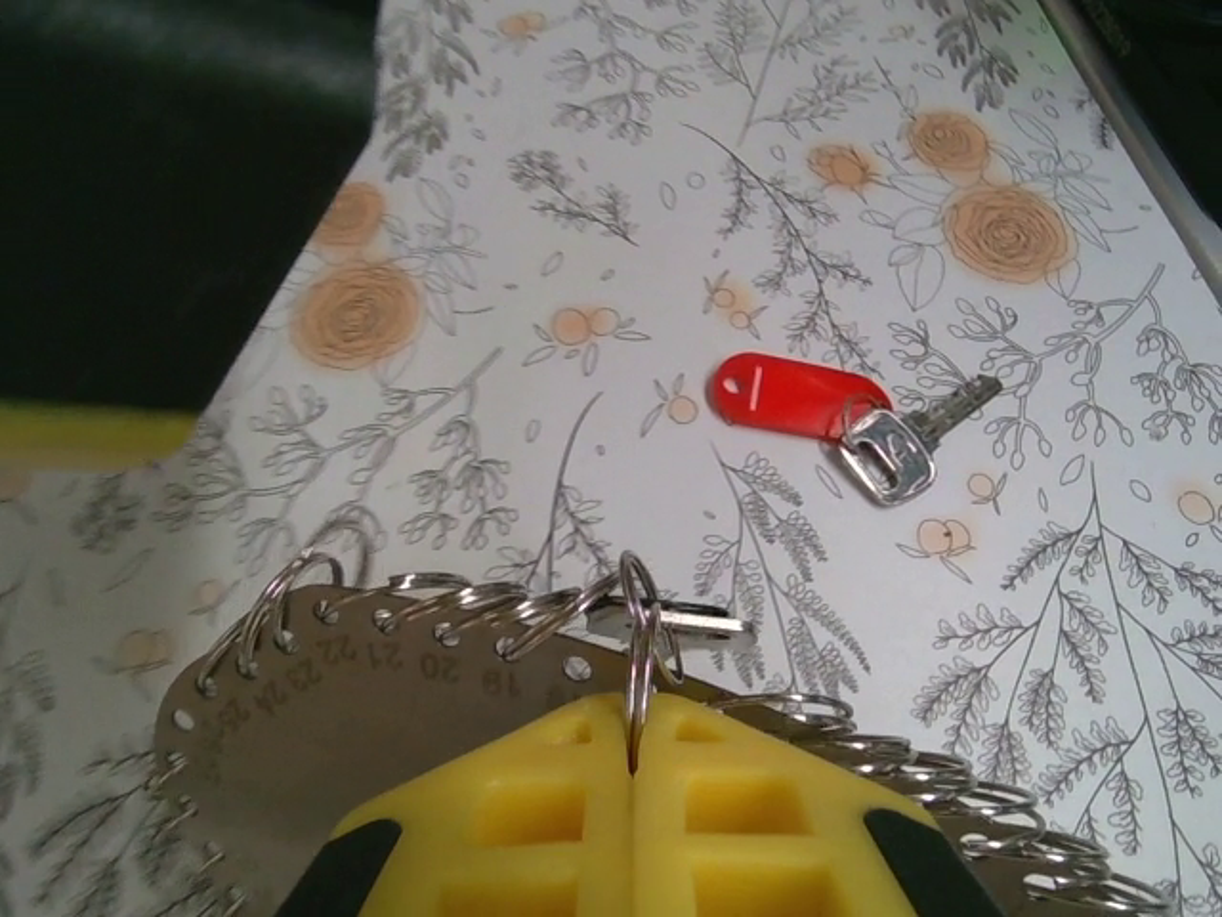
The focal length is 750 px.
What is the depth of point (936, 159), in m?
0.245
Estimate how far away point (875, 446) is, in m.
0.197
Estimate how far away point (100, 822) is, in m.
0.167
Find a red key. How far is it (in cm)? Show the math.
Pixel: (757, 390)
Edges: (711, 382), (865, 410)
Span in the image = √((865 - 711)² + (410 - 382)²) = 157 px
True span ≈ 4.3 cm
Depth = focal length · true span / span in the image = 750 · 4.3 / 157 = 20.5 cm
